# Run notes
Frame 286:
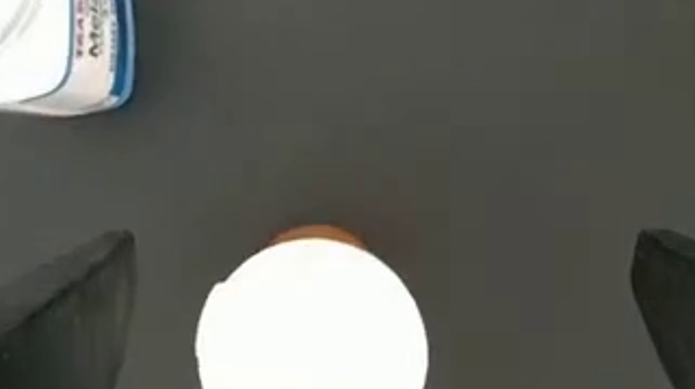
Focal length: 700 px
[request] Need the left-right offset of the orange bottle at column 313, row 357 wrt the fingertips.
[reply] 1 cm to the left.
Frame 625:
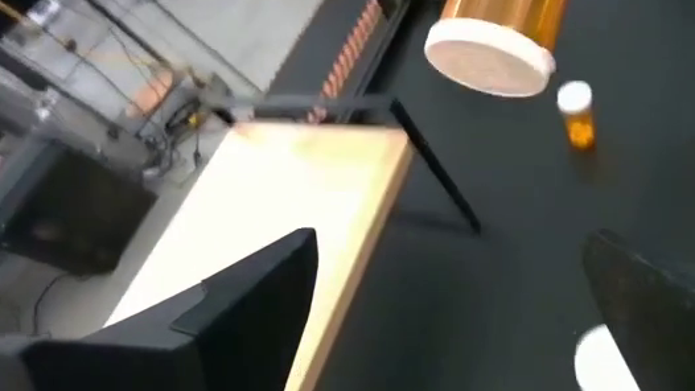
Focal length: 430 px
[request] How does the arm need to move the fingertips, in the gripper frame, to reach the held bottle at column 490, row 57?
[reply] 2 cm to the right, 4 cm up, 7 cm forward.
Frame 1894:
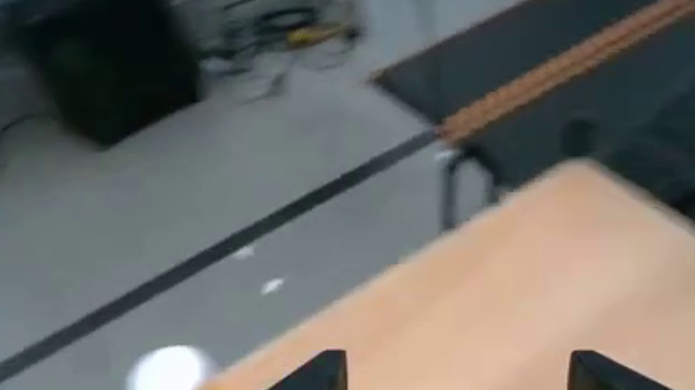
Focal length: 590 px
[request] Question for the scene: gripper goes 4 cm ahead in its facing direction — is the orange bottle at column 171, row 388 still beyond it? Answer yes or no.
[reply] Yes.
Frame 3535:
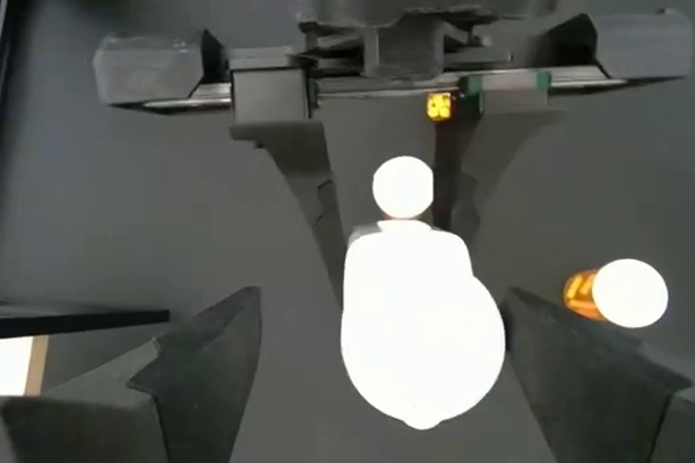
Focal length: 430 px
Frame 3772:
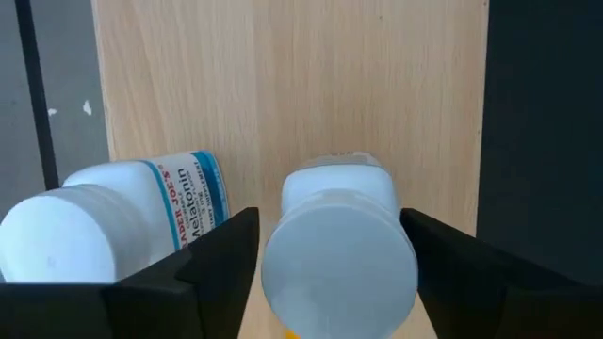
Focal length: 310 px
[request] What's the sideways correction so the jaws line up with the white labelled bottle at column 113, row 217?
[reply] 7 cm to the left.
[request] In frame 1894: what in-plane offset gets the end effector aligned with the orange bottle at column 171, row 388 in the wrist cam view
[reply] 10 cm to the left, 6 cm down.
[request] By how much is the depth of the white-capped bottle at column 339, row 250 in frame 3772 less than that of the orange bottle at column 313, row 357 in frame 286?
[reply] 6 cm.
